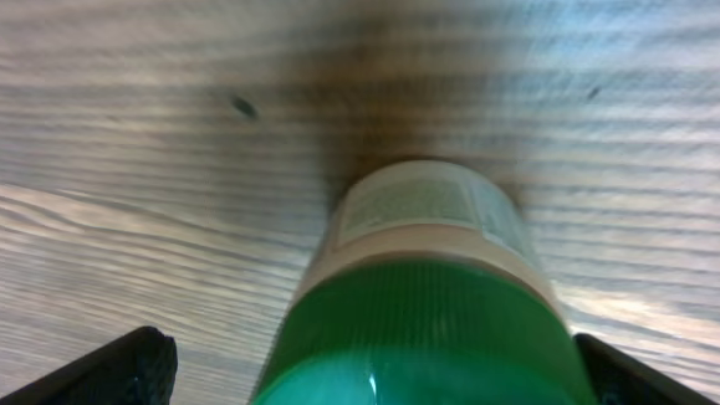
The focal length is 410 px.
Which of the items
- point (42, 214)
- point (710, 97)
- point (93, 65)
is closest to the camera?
point (710, 97)

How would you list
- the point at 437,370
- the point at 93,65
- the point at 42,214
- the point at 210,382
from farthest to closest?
the point at 210,382 > the point at 42,214 > the point at 93,65 > the point at 437,370

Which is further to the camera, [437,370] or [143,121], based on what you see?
[143,121]

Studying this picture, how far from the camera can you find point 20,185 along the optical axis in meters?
0.16

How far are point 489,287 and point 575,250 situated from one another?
8.4 centimetres

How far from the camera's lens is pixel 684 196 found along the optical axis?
0.403ft

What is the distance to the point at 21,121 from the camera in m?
0.15

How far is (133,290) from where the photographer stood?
17.7cm

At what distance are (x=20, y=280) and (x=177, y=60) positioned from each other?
13.8 centimetres

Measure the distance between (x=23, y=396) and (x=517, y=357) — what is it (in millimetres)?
75

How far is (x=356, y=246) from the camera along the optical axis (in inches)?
3.29

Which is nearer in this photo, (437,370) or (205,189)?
(437,370)

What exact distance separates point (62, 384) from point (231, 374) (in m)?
0.14

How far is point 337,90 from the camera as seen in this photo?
12.7cm

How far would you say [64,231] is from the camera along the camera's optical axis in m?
0.17

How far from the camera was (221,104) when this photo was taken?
0.14 metres

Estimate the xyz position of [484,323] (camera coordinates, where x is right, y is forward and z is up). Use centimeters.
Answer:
(1.9, 6.2, -1.9)

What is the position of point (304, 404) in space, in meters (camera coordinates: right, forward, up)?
(-0.009, 0.062, -0.032)

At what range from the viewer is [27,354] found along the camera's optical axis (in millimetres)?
208

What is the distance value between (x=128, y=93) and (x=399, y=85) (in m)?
0.09

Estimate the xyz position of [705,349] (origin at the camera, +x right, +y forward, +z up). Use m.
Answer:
(0.127, 0.144, -0.054)

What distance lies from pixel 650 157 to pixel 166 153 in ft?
0.52

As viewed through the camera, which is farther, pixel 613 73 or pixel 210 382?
pixel 210 382
